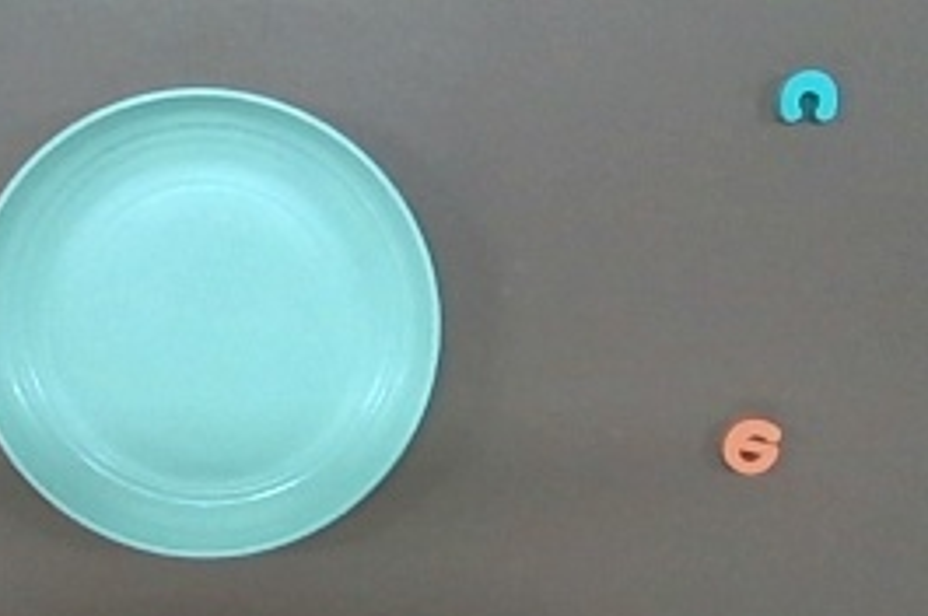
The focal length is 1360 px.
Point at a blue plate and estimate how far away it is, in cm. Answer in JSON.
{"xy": [204, 316], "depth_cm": 58.3}
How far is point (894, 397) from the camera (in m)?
0.608
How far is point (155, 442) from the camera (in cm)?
59.1
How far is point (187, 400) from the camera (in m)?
0.589
